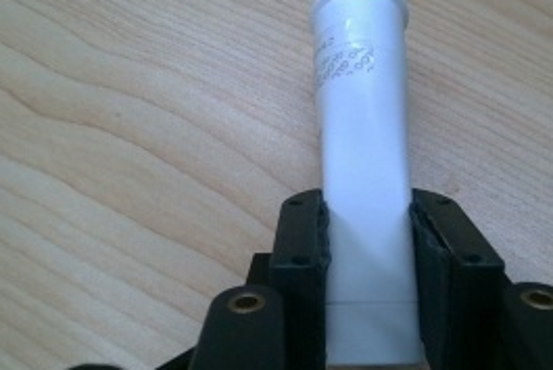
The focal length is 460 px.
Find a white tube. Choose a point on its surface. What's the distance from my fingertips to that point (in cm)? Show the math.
Where the fingertips would meet: at (362, 220), depth ≈ 11.2 cm
White tube: at (359, 11), depth ≈ 8.9 cm
Forward = object depth - fingertip depth = 8.9 - 11.2 = -2.3 cm
Right of the fingertips ≈ -0.2 cm
Down from the fingertips ≈ -4.2 cm
Distance = sqrt(forward^2 + right^2 + down^2) = sqrt((-2.3)^2 + (-0.2)^2 + (-4.2)^2) = 4.8 cm
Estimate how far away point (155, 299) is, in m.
0.117
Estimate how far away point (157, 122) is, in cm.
13.5
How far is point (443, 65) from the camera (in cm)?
14.1
